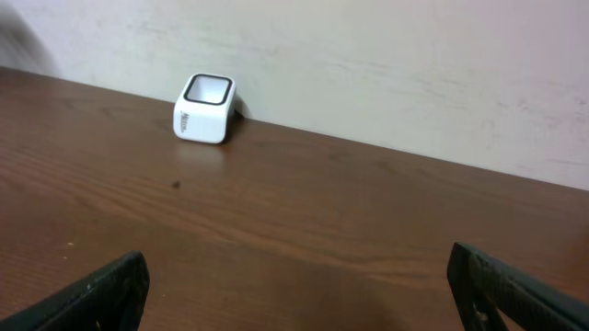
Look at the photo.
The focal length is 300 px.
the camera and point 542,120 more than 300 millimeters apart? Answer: Yes.
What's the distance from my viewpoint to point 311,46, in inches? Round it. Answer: 21 inches.
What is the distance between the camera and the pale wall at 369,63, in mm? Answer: 536 millimeters.
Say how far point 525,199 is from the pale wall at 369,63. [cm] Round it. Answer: 36 centimeters.
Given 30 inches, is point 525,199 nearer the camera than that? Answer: Yes.
